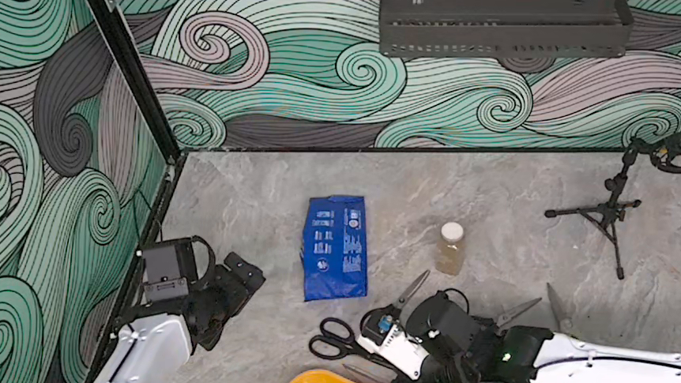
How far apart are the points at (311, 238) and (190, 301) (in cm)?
38.0
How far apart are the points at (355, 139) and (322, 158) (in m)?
0.081
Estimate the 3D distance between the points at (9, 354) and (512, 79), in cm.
95.1
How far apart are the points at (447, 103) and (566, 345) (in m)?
0.712
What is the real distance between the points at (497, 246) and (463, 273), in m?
0.088
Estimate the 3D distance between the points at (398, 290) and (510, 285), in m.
0.201
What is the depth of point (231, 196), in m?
1.162
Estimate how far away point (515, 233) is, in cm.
110.0
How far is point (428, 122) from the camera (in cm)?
121.4
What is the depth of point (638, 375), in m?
0.512
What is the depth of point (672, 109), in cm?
121.0
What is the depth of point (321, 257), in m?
1.025
